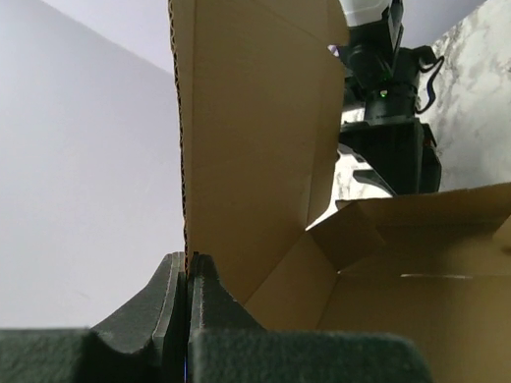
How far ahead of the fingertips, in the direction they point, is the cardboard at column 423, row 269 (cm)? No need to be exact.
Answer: 11cm
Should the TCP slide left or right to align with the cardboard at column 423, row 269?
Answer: Right
